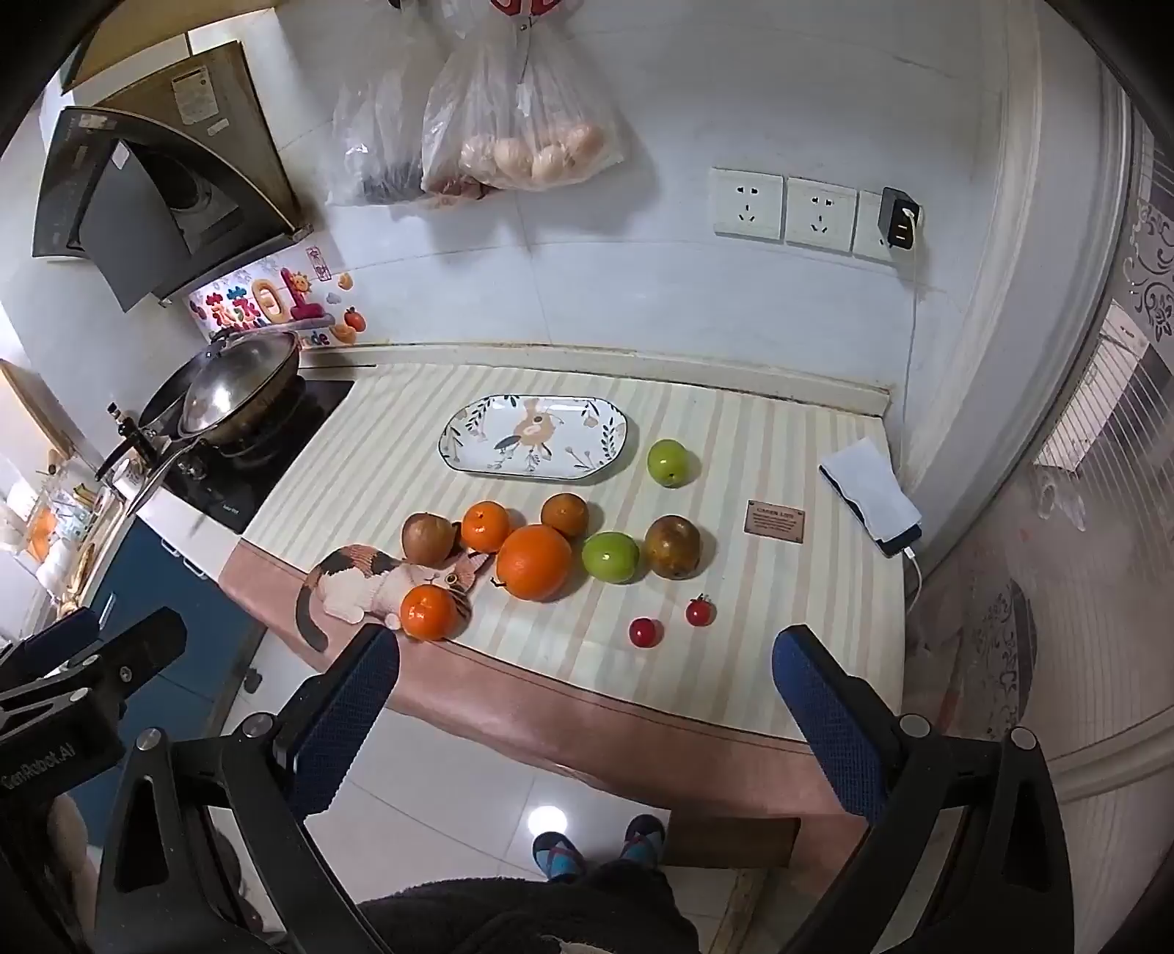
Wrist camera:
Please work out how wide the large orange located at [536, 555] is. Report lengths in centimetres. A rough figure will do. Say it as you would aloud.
Seven centimetres
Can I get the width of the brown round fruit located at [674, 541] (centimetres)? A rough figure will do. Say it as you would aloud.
Six centimetres
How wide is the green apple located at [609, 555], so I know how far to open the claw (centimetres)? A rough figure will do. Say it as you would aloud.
Six centimetres
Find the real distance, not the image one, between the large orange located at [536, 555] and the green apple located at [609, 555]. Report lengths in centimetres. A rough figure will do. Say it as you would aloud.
Eight centimetres
